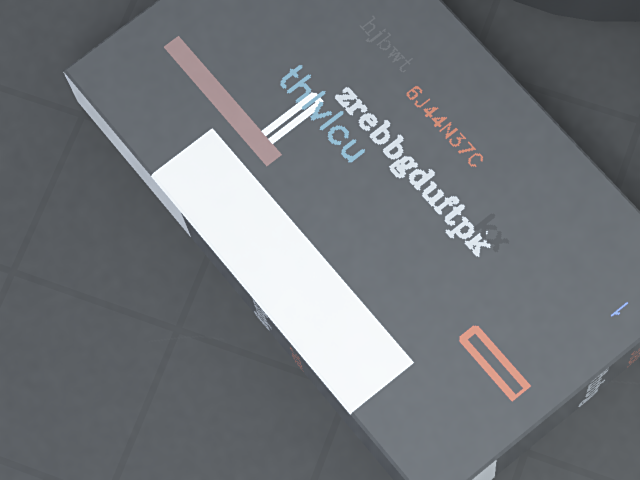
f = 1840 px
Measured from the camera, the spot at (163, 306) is 49.9 cm away.
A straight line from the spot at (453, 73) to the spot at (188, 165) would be 7.5 cm long.
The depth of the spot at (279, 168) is 48.6 cm.
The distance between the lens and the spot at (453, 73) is 49.1 cm.
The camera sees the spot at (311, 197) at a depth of 48.2 cm.
